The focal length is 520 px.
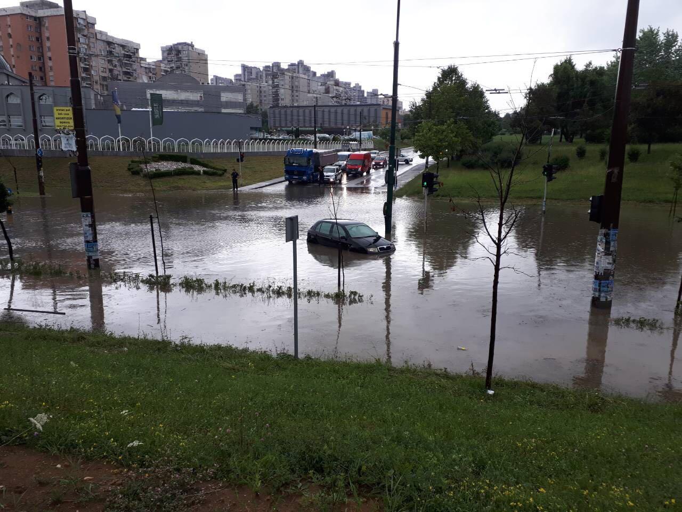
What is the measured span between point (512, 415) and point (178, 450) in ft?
12.9

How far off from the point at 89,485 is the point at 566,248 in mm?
18452

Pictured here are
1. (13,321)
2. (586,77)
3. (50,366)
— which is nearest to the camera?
(50,366)

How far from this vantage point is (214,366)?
27.0ft

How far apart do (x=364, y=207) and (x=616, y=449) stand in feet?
90.8

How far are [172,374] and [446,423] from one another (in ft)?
13.0

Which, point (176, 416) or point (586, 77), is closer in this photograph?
point (176, 416)

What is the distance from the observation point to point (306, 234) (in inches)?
879

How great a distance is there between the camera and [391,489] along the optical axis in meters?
4.33

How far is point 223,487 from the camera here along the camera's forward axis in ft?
14.5

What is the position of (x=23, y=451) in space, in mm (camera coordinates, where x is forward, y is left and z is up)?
(4855, 2983, -1833)

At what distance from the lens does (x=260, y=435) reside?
17.1 ft

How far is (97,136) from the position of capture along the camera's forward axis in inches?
2398

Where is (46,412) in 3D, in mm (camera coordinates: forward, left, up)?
(5508, 3140, -1665)

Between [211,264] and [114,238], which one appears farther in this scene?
[114,238]

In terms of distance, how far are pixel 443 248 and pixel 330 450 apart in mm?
15437

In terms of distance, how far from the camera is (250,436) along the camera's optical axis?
5168 mm

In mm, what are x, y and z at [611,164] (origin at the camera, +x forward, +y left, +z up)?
(11852, -6208, 2106)

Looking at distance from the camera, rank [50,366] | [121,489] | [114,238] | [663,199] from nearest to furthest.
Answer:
[121,489] → [50,366] → [114,238] → [663,199]

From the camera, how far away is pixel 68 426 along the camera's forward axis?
5164 mm

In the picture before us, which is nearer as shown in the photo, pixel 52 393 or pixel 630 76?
pixel 52 393

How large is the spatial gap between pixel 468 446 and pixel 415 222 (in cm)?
2120

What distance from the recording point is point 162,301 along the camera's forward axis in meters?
12.8
